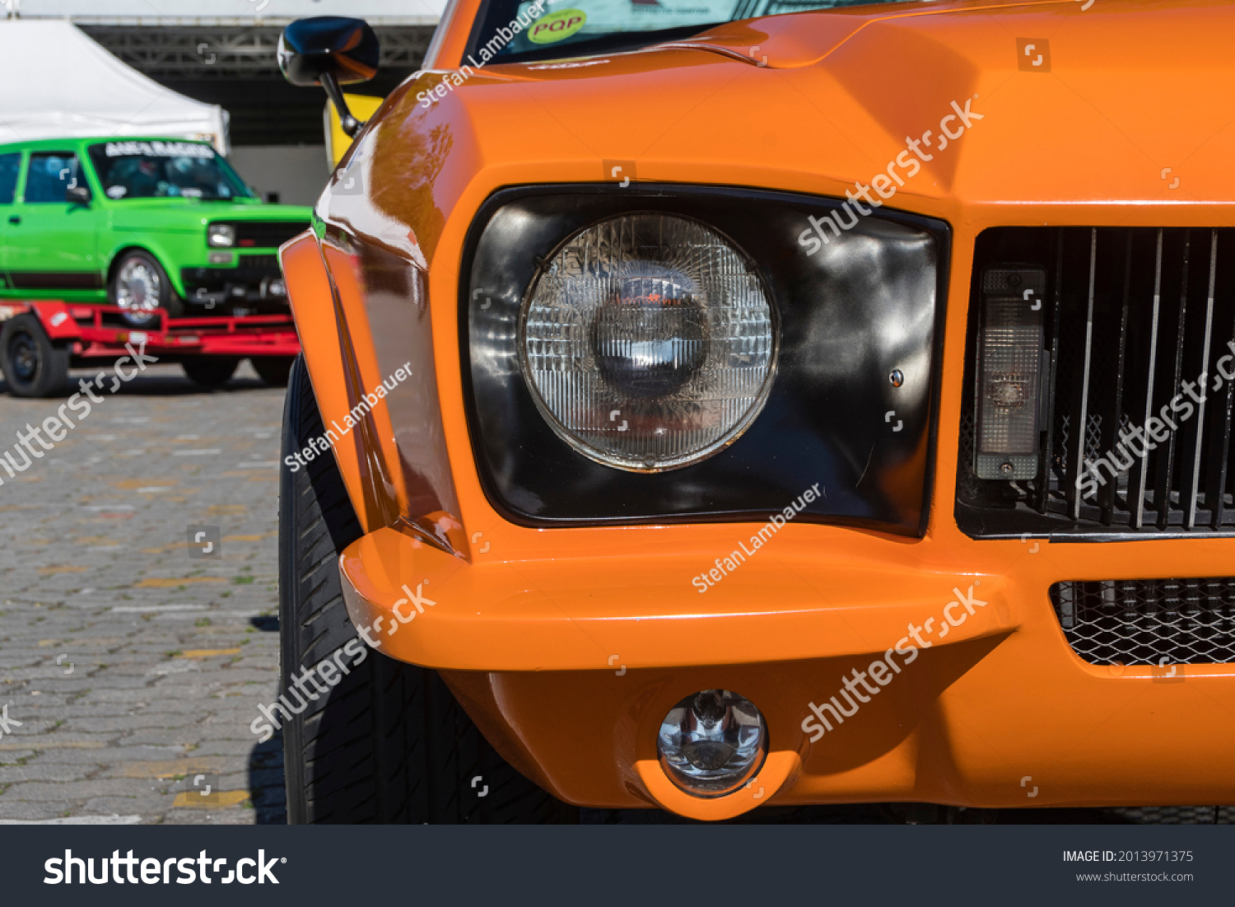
distance from the surface at column 1172, row 584 to the headlight lens at column 647, row 343, in m?
0.40 metres
Camera-to-black headlight bezel range, in m?
1.38 metres
How far into the scene is the headlight lens at column 647, row 343, counting from the camera, in m?
1.36 metres
Please report the distance between the lens and the front tire at column 379, row 697. (Unit: m)
1.52 metres
